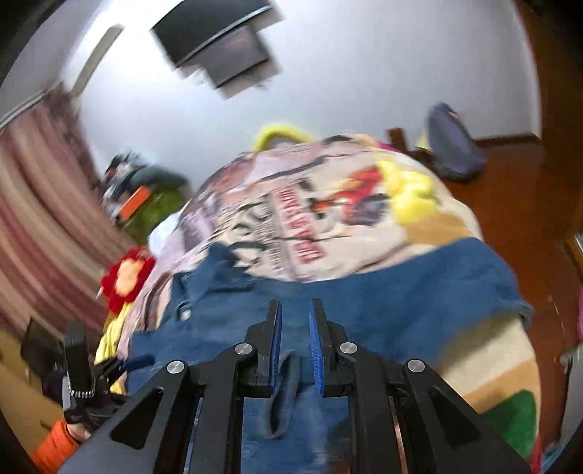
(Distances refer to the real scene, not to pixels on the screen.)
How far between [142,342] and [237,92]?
4.763 ft

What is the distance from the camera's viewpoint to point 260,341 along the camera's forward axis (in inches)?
3.25

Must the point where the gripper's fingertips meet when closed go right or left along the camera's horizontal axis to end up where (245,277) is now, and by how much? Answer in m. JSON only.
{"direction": "left", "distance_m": 0.072}

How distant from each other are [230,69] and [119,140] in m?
1.325

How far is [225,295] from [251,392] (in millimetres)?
279

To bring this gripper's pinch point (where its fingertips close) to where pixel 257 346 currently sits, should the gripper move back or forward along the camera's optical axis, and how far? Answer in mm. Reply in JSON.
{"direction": "back", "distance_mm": 50}

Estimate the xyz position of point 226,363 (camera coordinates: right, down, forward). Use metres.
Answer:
(-0.023, 0.040, 0.067)

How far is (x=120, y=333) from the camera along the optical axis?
18.82 inches

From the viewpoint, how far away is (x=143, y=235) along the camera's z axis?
63.05 inches

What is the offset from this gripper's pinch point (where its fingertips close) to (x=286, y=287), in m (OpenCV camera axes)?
(-0.009, 0.019, 0.167)

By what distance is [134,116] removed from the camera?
1.288 m

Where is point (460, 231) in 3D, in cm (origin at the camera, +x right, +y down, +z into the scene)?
(23.6, -2.1, 25.1)

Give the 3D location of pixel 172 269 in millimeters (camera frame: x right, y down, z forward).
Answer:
(-347, 69, 574)

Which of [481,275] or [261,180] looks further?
[261,180]

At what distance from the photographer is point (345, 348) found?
7.6cm

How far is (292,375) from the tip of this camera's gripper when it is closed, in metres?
0.132

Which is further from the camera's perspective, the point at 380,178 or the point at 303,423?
the point at 380,178

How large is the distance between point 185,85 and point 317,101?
934mm

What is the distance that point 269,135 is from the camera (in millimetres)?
1364

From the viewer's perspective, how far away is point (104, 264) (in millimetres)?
1432

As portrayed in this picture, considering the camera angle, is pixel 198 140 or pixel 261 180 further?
pixel 198 140

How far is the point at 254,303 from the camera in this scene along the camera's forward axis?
0.988 feet

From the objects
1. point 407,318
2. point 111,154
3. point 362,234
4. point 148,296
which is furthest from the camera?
point 111,154

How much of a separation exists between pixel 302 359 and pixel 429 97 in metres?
1.561

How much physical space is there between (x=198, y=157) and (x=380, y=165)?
5.143 ft

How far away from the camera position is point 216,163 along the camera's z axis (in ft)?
5.242

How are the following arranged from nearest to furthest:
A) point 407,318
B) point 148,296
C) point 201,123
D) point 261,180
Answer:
1. point 407,318
2. point 148,296
3. point 261,180
4. point 201,123
